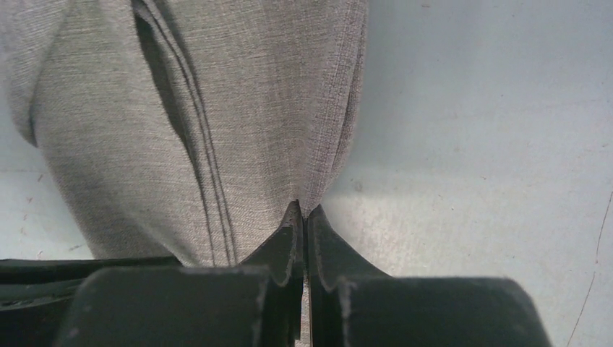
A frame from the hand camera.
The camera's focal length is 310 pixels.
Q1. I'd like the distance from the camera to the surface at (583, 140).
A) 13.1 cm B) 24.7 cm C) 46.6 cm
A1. A

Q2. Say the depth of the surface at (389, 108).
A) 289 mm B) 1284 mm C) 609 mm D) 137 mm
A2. D

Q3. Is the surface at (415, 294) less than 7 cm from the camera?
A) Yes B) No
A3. A

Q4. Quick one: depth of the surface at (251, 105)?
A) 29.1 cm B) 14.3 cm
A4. B

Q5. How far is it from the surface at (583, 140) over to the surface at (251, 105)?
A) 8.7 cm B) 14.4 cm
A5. B

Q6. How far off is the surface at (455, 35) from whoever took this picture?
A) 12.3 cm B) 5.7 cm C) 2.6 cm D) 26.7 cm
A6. A

